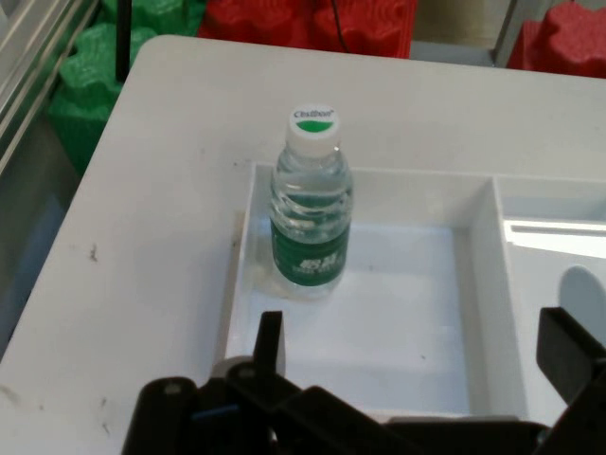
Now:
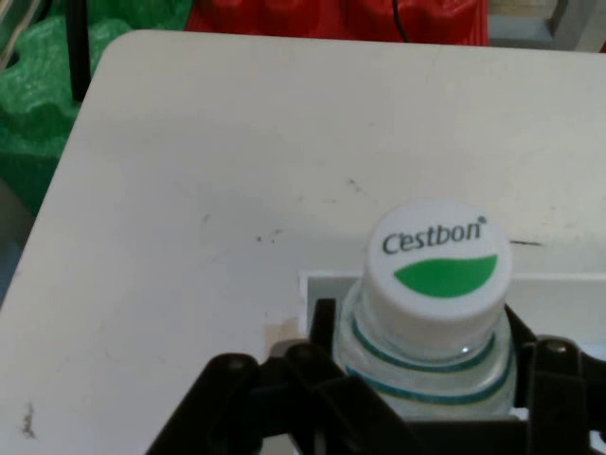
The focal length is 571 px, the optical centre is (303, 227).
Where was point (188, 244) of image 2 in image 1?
[191, 165]
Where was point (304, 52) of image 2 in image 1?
[273, 54]
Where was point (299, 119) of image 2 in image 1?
[267, 96]
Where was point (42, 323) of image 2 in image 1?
[101, 203]
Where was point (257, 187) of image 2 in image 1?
[236, 134]
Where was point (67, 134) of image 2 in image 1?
[109, 104]
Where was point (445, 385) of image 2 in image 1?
[295, 169]
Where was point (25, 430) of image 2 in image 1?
[91, 257]
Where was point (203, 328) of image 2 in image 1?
[198, 210]
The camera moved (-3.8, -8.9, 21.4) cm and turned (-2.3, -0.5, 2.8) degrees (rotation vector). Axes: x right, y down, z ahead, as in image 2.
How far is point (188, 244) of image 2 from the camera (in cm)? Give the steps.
In image 1: (191, 165)
Lens distortion: small
Corrected for the turn = (191, 165) rotated by (2.3, 0.5, -2.8) degrees = (192, 147)
Disparity in y = 147 - 244 = -97 px
Pixels from centre = 147 - 227 = -80 px
Depth = (focal length * move down - pixels from centre * move ahead) / disparity = (571 * (-8.9) - (-80) * 21.4) / (-97) = (-5081.9 - (-1712)) / (-97) = -3369.9 / (-97) = 34.7 cm
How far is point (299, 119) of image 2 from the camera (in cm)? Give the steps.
In image 1: (267, 96)
Lens distortion: small
Corrected for the turn = (267, 96) rotated by (2.3, 0.5, -2.8) degrees = (265, 74)
Disparity in y = 74 - 119 = -45 px
Pixels from centre = 74 - 227 = -153 px
Depth = (focal length * move down - pixels from centre * move ahead) / disparity = (571 * (-8.9) - (-153) * 21.4) / (-45) = (-5081.9 - (-3274.2)) / (-45) = -1807.7 / (-45) = 40.2 cm
